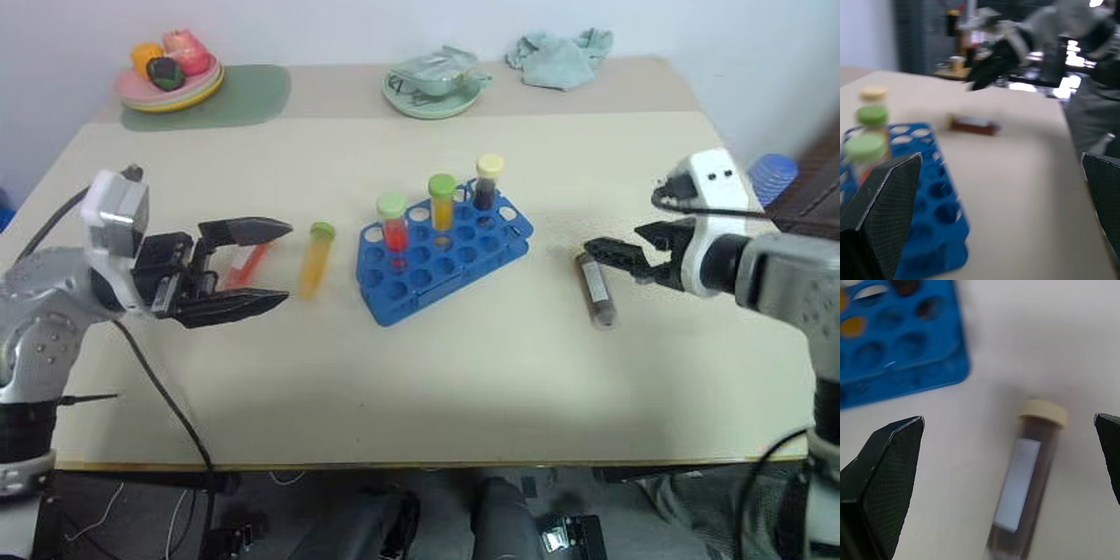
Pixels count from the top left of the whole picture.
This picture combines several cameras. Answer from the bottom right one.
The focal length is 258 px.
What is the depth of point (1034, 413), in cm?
17.1
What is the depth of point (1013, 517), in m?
0.15
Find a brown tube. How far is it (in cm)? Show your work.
Pixel: (1022, 481)
Opposite edges: (1006, 477), (1045, 487)
Size in pixels = sqrt((1045 - 1006)^2 + (487 - 477)^2) = 40 px
Actual size: about 2.5 cm
Distance = focal length * actual size / size in pixels = 258 * 2.5 / 40 = 16.1 cm
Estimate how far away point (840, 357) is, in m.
0.20
